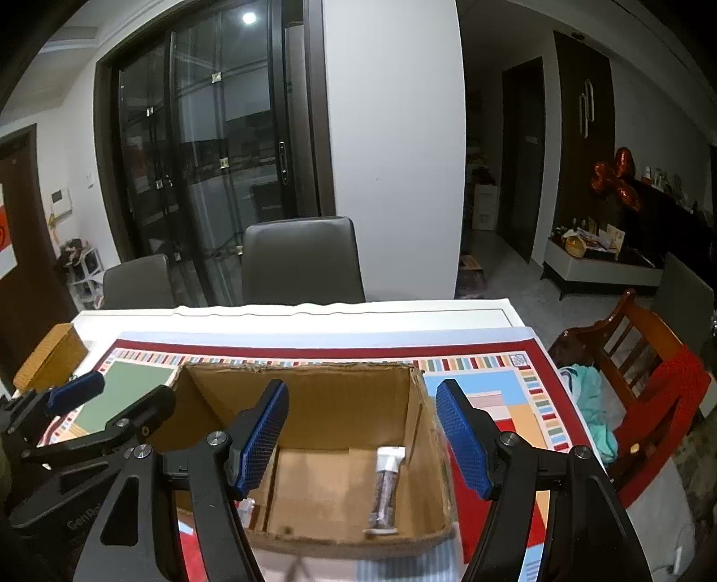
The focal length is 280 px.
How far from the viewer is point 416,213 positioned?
1.212 metres

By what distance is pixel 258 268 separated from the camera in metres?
0.839

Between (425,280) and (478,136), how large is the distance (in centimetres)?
286.1

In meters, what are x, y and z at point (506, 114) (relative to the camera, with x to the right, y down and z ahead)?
(1.618, -2.188, 2.238)

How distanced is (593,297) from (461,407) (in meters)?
2.667

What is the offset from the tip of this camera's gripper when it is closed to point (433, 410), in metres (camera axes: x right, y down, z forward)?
(0.050, 0.038, 0.059)

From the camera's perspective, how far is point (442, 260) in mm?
1340

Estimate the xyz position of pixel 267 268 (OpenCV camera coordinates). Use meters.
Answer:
(-0.303, -0.127, 0.837)

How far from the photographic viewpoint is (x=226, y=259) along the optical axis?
1522 mm

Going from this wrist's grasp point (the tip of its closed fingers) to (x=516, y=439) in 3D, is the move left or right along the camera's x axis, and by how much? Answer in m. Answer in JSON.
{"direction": "right", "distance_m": 0.049}

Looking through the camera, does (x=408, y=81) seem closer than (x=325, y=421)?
No

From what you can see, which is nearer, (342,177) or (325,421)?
(325,421)

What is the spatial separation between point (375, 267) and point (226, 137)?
3.474 ft

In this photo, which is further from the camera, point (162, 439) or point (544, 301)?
point (544, 301)

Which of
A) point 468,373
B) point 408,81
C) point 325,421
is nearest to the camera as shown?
point 325,421

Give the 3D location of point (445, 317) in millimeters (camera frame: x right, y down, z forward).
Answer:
(164, 18, 536)

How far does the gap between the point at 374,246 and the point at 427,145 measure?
1.796 feet

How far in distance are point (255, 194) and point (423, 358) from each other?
1.270 m

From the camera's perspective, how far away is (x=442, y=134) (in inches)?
39.15

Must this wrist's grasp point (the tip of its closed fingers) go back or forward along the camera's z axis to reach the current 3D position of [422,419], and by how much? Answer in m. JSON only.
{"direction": "forward", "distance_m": 0.073}

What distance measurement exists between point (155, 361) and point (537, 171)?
2.963 meters

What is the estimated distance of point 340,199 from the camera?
1.188 meters

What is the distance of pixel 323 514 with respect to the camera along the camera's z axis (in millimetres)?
236

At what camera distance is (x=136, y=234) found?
1435 millimetres

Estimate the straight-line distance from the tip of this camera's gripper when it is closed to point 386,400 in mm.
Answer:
137

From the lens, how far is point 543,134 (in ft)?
5.631

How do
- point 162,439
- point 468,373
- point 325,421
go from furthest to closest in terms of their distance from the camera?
1. point 468,373
2. point 325,421
3. point 162,439
